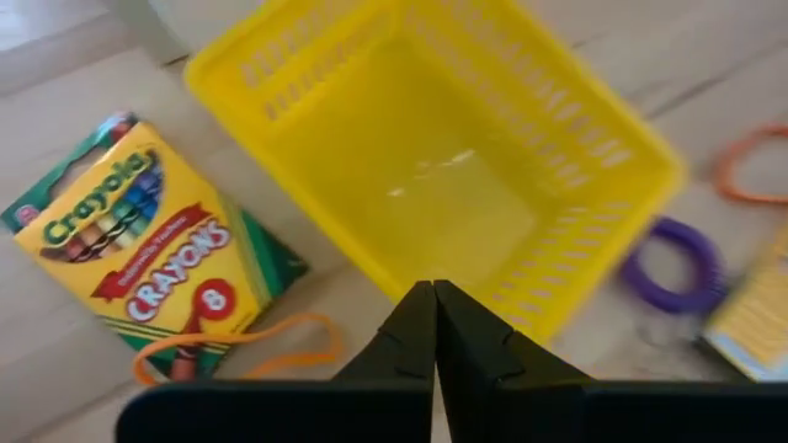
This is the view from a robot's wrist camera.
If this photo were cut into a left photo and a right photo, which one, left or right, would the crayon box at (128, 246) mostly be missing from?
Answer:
right
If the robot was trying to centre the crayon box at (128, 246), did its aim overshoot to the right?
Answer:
yes
